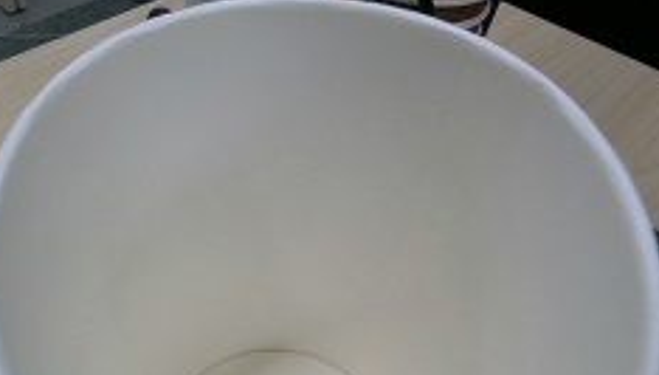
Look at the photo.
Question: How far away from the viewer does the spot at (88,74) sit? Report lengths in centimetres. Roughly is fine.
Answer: 8 cm

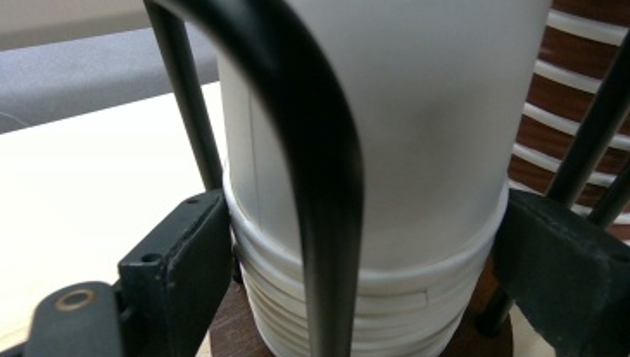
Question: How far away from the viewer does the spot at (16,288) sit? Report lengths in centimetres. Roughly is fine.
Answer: 16 cm

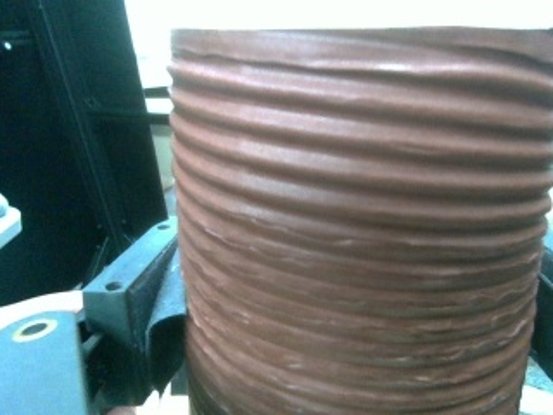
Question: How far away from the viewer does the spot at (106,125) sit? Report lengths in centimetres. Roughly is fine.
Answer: 137 cm

